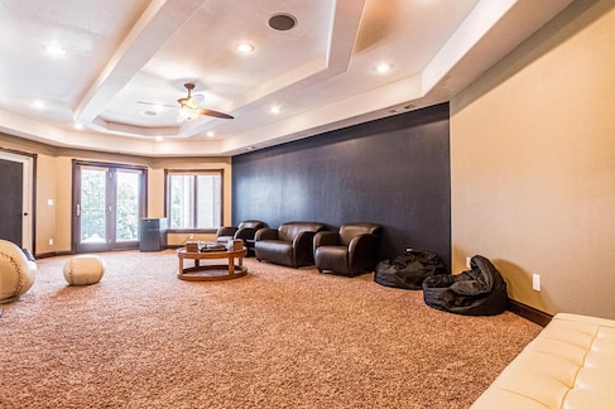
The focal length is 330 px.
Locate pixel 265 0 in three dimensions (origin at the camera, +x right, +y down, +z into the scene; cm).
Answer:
(-36, -171, 279)

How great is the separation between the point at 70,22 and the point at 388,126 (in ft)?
13.9

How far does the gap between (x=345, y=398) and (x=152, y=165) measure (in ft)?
26.7

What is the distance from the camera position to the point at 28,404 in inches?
58.6

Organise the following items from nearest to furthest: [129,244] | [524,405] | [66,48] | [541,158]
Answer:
1. [524,405]
2. [541,158]
3. [66,48]
4. [129,244]

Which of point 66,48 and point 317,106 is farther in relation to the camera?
point 317,106

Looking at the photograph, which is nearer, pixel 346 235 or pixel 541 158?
pixel 541 158

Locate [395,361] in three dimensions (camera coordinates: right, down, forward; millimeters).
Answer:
(550, 994, 2089)

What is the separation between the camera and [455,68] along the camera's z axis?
141 inches

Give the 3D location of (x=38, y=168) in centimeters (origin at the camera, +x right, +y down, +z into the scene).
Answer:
(-559, -74, 647)

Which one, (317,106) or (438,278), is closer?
(438,278)

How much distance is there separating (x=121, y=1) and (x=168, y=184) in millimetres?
6165

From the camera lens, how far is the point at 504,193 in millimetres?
3381

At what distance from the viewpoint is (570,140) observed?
2634mm

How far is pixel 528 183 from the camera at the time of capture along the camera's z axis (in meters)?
3.04

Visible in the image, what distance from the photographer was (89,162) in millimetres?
7338

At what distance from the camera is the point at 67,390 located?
162 cm

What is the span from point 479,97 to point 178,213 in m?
7.23

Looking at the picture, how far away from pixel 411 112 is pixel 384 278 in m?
2.49

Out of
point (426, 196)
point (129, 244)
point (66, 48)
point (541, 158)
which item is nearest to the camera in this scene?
point (541, 158)

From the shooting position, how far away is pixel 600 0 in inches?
94.1

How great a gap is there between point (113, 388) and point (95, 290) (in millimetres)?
2587

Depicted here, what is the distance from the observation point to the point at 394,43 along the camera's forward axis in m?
3.65
